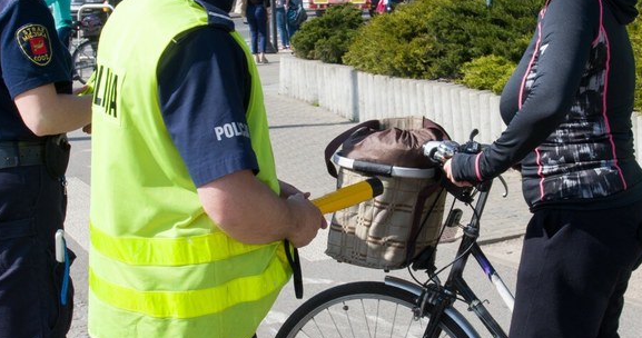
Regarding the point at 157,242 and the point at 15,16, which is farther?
the point at 15,16

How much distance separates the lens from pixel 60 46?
356cm

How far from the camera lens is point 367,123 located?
12.6 ft

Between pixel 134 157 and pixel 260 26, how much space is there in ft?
69.6

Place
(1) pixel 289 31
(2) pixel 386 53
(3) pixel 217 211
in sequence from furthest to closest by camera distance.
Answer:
1. (1) pixel 289 31
2. (2) pixel 386 53
3. (3) pixel 217 211

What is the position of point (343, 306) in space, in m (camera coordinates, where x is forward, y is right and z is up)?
(3.94, 0.07, -0.44)

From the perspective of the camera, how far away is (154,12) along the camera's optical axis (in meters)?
2.64

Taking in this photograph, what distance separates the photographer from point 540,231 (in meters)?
3.49

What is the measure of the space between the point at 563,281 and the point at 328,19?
504 inches

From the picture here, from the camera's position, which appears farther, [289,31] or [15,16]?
[289,31]

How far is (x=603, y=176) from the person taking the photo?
3.43 meters

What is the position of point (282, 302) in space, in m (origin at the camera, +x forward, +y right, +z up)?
(6.75, -0.22, -0.74)

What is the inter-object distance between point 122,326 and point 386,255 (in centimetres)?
114

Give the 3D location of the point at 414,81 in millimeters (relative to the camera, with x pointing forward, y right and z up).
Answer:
(11862, 901, 841)

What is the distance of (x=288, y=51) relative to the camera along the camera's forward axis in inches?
1006

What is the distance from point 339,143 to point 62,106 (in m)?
0.87

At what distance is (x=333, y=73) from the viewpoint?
571 inches

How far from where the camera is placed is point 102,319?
2.82m

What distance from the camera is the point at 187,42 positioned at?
255cm

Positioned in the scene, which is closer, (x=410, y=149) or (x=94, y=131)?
(x=94, y=131)

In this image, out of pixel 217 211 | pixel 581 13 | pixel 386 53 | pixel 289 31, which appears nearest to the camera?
pixel 217 211

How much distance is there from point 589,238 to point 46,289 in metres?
1.57

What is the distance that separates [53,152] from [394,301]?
1.17 metres
